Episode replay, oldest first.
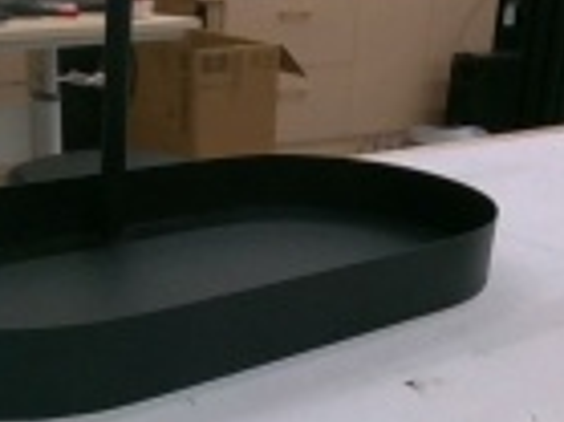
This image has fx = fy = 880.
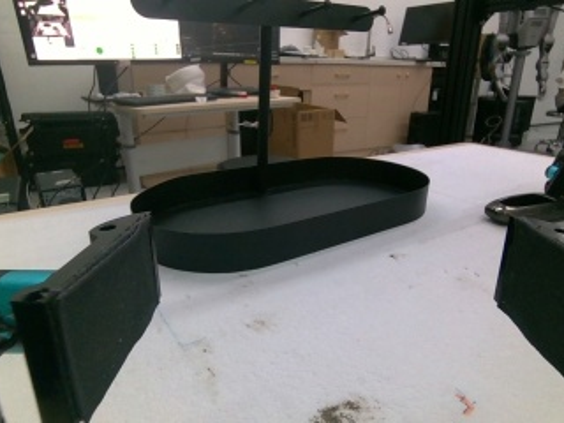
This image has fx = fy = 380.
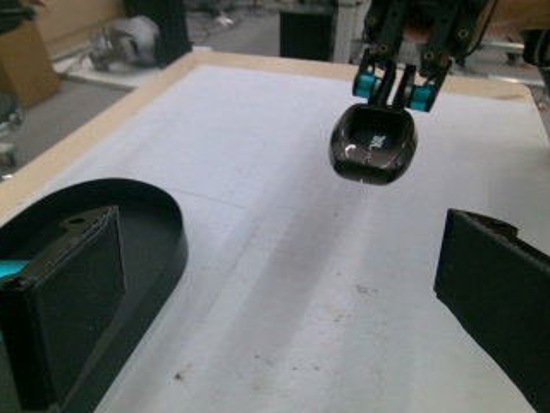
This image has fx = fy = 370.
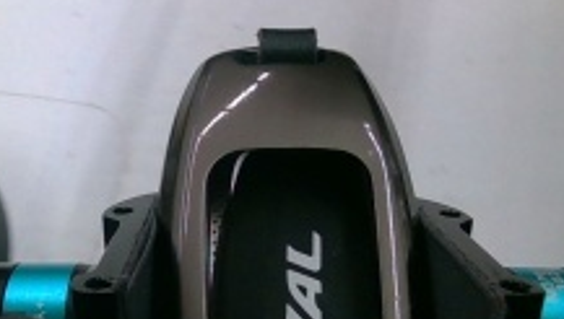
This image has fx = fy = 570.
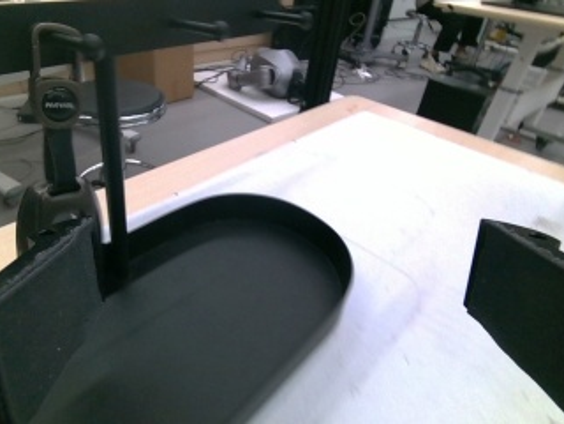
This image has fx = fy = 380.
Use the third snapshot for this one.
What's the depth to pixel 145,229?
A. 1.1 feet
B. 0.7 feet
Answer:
A.
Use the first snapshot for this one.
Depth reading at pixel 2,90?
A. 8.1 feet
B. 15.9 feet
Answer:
A.
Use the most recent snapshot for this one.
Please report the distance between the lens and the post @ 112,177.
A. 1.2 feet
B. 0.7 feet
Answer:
B.
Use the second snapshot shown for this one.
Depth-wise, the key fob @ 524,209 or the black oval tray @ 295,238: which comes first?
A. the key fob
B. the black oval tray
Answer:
B.
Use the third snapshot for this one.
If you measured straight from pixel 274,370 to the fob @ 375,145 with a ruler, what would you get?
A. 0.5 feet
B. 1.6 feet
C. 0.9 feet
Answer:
A.
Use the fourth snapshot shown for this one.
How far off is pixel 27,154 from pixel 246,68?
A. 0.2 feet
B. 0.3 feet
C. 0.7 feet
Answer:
C.
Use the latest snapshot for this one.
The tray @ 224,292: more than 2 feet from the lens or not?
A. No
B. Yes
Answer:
A.
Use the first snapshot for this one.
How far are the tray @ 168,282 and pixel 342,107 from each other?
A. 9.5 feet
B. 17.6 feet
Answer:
A.
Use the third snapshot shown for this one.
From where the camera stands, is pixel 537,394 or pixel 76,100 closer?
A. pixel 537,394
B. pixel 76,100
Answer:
A.
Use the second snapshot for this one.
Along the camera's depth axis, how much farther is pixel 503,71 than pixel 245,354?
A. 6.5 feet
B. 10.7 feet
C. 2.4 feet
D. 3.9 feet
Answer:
B.
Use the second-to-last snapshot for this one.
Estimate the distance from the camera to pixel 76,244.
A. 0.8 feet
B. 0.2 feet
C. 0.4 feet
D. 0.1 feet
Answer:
A.
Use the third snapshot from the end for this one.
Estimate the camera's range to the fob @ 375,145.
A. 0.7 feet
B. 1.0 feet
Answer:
A.
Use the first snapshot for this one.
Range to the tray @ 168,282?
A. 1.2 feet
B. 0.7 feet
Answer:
A.
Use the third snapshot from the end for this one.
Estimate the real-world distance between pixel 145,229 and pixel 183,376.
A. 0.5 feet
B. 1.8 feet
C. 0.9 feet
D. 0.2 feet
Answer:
A.
